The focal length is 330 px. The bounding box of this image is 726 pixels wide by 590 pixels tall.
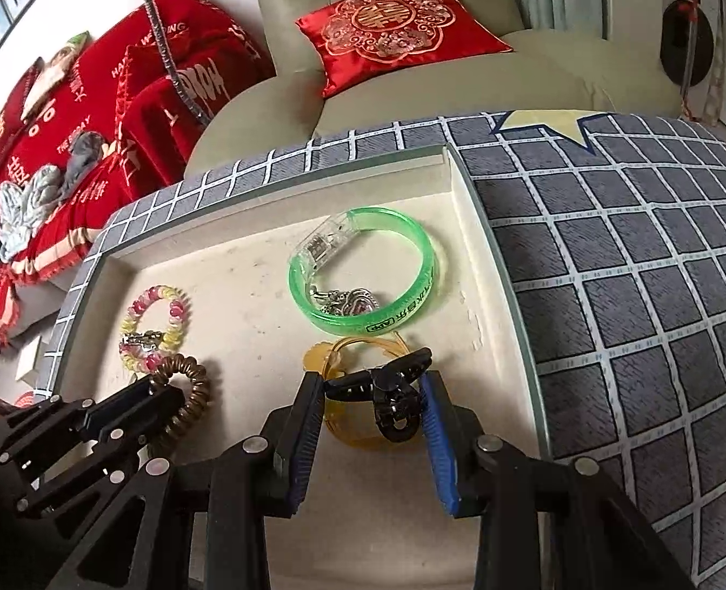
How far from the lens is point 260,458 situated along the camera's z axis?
0.071m

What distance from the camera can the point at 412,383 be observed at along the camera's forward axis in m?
0.133

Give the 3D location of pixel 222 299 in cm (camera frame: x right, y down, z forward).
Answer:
(-8.7, 0.3, 19.3)

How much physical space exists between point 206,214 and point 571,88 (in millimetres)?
567

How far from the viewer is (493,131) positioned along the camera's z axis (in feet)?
0.741

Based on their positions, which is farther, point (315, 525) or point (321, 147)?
point (321, 147)

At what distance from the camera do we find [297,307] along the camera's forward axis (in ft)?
0.570

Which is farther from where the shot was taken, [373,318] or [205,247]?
[205,247]

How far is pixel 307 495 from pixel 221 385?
0.242 feet

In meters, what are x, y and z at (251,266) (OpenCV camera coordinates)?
(-0.070, -0.018, 0.201)

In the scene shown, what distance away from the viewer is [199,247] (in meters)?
0.226

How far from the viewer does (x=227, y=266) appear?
0.684ft

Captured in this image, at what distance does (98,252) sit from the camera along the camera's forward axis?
300 mm

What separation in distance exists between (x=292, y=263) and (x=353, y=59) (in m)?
0.604

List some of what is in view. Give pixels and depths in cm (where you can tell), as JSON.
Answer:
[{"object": "yellow bracelet", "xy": [352, 362]}, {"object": "grey checked cloth", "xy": [650, 308], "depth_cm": 12.1}, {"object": "tray", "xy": [250, 319], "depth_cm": 17.8}]

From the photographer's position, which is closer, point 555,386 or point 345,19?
point 555,386

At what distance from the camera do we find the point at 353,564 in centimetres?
10.0

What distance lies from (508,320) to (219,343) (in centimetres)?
14.9
